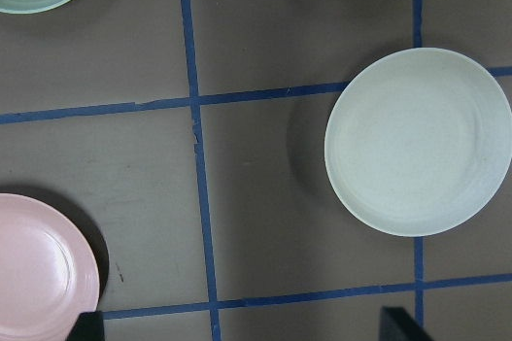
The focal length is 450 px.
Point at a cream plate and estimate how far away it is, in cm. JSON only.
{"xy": [419, 143], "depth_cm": 49.2}
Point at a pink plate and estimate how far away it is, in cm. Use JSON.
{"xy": [8, 277], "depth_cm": 52.6}
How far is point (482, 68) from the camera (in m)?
0.455
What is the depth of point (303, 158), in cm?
50.3
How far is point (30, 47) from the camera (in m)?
0.480
